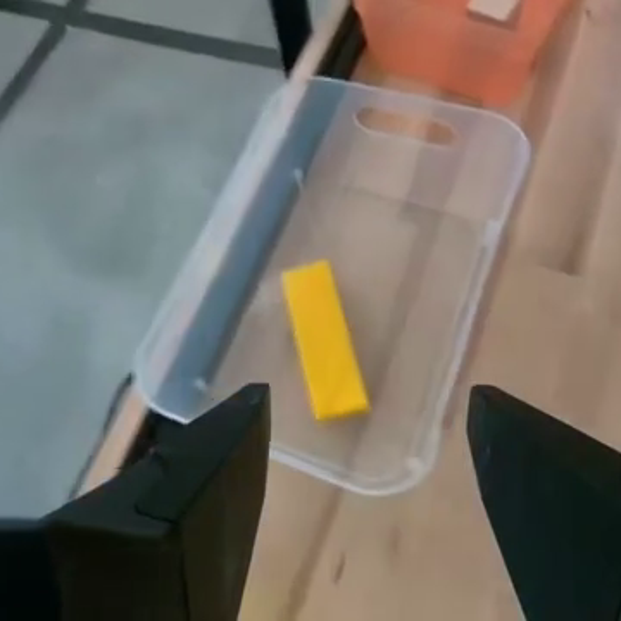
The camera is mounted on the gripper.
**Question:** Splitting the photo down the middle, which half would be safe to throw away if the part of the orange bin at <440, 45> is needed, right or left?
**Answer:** left

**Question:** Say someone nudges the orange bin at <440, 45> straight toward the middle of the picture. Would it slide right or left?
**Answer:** left

